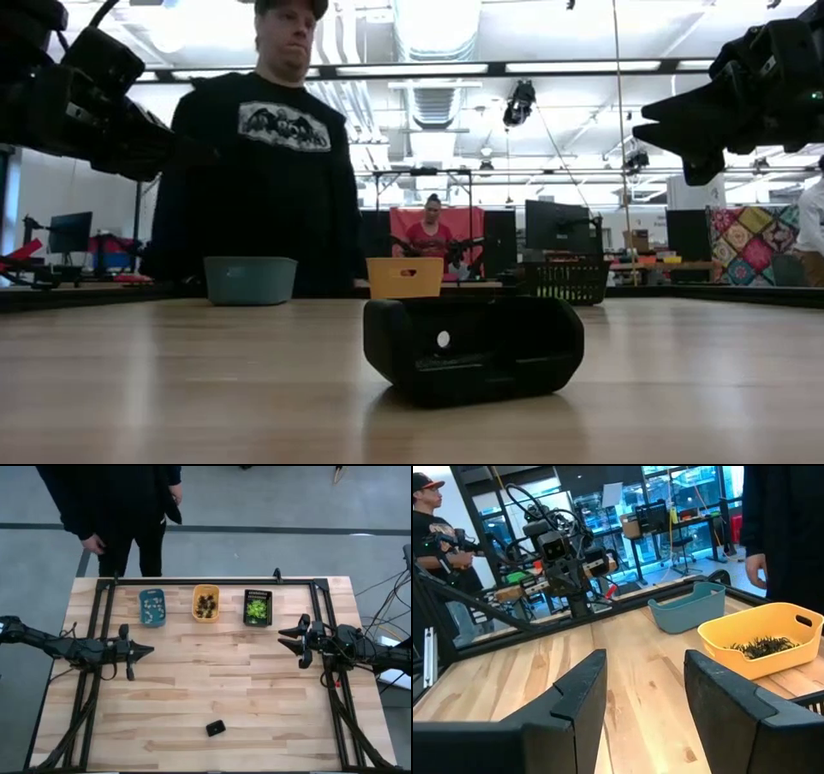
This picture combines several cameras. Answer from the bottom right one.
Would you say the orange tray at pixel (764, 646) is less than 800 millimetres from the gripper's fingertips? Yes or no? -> Yes.
